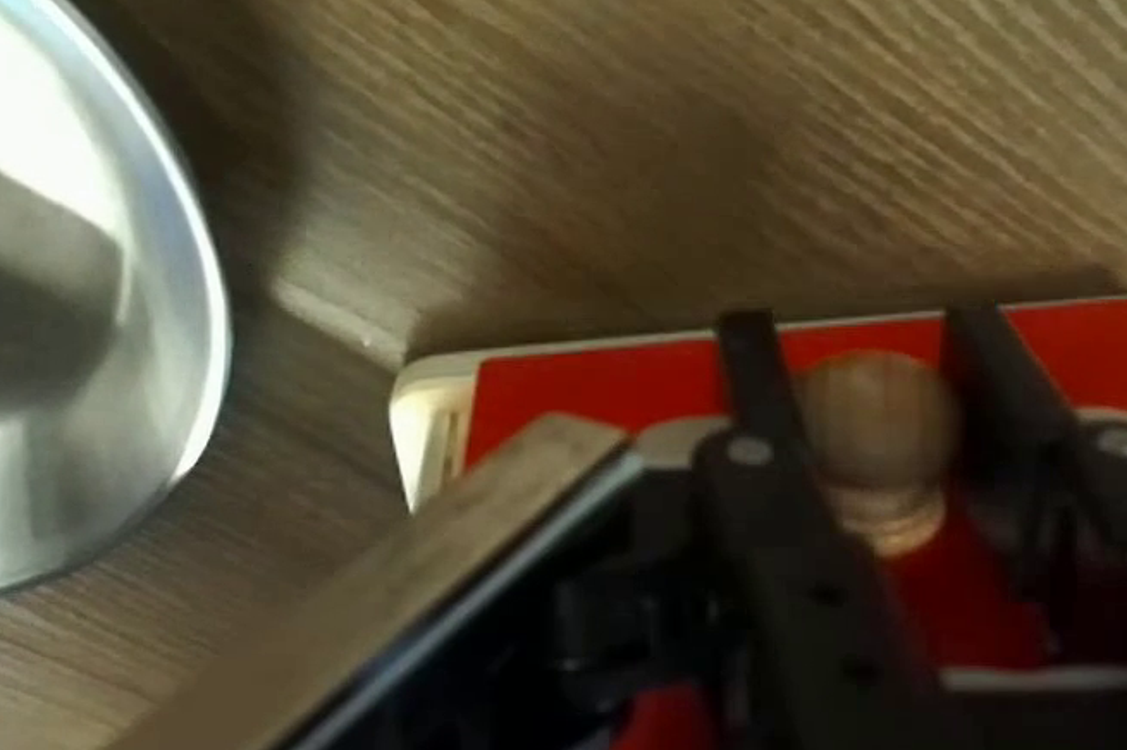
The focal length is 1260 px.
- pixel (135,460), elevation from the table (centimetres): 1.8
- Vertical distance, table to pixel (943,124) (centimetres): 0.0
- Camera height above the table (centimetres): 18.3
